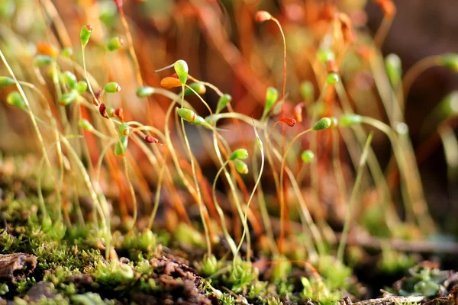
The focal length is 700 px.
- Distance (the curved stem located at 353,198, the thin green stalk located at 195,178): 19 mm
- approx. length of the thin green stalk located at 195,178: 13 mm
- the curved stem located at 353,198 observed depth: 64 mm
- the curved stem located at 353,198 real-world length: 11 mm
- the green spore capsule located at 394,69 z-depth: 59 mm
